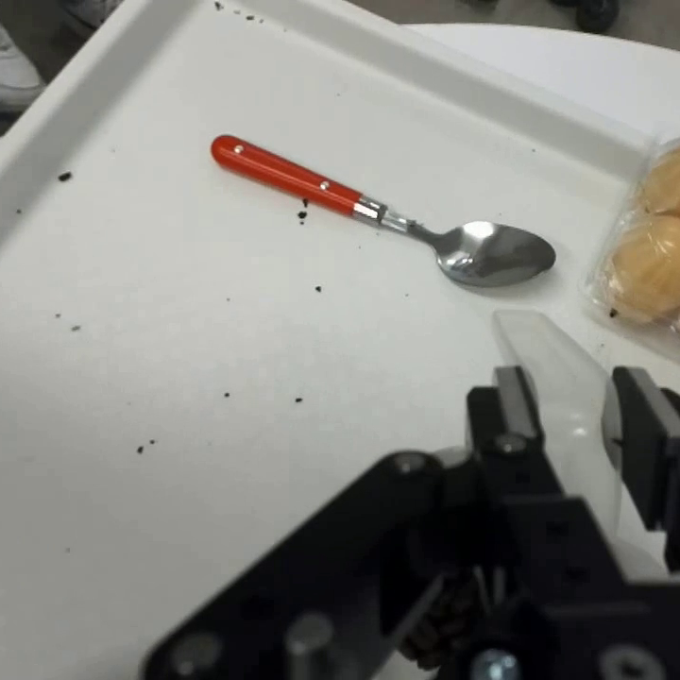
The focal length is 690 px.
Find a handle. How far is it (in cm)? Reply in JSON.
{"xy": [240, 157], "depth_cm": 35.7}
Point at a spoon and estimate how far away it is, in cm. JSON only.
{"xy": [492, 253], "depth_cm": 35.0}
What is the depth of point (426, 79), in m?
0.388
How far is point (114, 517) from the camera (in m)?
0.308
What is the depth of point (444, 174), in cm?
38.0
